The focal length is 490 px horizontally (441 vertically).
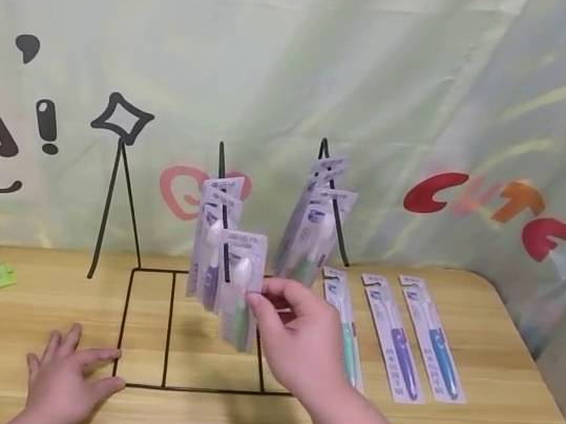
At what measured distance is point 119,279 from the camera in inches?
27.86

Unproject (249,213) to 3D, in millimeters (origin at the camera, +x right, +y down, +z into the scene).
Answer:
(-48, 3, 701)

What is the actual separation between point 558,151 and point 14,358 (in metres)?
0.729

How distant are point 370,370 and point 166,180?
38.8cm

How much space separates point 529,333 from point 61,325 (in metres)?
0.666

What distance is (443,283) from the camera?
32.51 inches

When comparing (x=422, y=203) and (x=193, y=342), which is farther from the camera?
(x=422, y=203)

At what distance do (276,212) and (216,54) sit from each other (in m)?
0.259

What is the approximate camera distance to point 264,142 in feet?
1.962

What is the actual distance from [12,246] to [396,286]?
1.983ft

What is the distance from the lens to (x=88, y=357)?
54.8 cm

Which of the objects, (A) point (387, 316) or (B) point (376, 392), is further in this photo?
(A) point (387, 316)

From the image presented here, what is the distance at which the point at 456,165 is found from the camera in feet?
2.216

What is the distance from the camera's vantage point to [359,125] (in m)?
0.595

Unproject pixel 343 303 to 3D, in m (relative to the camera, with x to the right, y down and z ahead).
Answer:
(0.088, 0.151, 0.749)

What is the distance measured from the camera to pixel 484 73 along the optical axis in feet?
1.863

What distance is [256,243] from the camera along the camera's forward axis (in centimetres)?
42.5

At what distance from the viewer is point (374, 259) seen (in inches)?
32.42

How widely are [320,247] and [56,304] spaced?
39.1 cm

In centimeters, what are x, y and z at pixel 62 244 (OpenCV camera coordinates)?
(-34.4, 5.5, 72.5)

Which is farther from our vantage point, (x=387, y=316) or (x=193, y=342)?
(x=387, y=316)
